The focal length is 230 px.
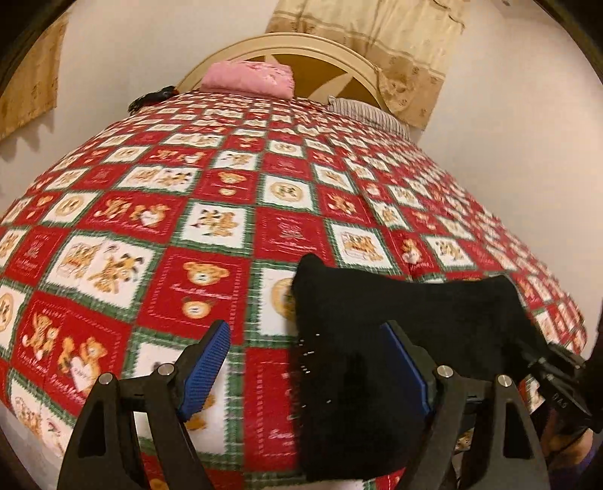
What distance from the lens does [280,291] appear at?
0.21 meters

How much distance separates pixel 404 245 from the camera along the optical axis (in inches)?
12.95

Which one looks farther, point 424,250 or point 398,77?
point 398,77

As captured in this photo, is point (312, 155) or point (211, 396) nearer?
point (211, 396)

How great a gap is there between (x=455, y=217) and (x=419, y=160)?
1.911 ft

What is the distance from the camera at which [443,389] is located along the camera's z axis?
0.191ft

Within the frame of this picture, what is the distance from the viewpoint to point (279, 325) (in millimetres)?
186

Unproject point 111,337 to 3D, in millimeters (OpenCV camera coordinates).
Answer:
(-154, 62, 130)

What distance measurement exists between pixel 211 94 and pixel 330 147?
0.94 m

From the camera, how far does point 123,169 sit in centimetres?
29.3

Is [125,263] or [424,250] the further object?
[424,250]

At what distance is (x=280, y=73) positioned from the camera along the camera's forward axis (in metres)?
1.10

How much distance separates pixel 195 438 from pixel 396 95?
80.52 inches

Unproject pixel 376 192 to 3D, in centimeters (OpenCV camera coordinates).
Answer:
(14.8, -13.8, 44.4)

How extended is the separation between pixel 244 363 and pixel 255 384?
0.058ft

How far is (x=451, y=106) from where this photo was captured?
136.8cm

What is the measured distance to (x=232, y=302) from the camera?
19.0 centimetres
